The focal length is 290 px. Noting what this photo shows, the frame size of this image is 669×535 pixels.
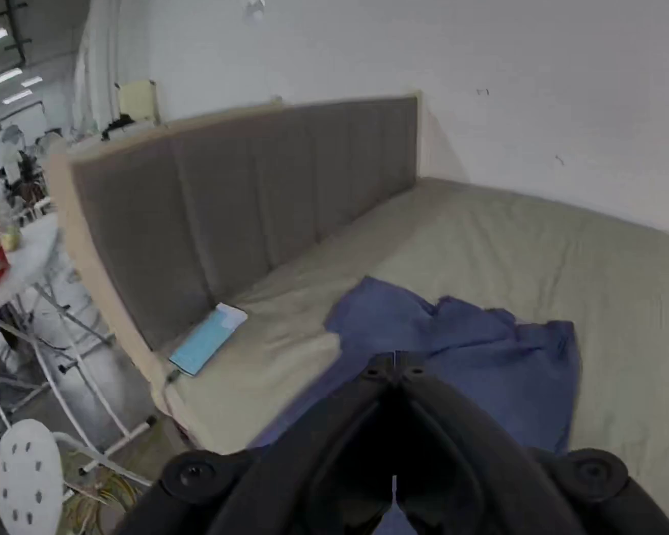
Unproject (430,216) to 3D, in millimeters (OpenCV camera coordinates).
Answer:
(288, -154, 830)

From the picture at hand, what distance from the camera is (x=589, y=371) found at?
320mm

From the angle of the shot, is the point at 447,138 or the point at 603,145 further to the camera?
the point at 447,138

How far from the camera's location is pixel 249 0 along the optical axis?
124.2cm

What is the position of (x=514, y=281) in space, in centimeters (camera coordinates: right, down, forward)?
(37.5, 3.8, 53.0)

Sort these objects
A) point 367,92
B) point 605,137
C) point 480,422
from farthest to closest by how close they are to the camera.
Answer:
point 367,92, point 605,137, point 480,422

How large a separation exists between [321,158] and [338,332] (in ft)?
1.375

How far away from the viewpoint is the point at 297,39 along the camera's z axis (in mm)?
1207

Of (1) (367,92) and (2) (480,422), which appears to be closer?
(2) (480,422)

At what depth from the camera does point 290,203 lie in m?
0.646

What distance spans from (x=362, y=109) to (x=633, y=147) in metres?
0.977

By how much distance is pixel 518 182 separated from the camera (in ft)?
3.079

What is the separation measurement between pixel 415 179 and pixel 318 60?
80.3cm

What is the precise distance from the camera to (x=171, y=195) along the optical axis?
0.419m

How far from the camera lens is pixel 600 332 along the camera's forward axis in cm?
36.8

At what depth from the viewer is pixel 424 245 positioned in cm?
69.4

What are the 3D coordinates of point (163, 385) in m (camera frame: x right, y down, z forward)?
(-0.296, 0.201, 0.422)

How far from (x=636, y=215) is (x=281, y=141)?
4.085ft

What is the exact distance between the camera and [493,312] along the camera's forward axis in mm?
457

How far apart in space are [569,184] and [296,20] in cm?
154.0

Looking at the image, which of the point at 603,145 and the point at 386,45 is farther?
the point at 386,45

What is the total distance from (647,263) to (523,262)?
427 millimetres

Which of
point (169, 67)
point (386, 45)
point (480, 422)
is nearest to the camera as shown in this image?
point (480, 422)
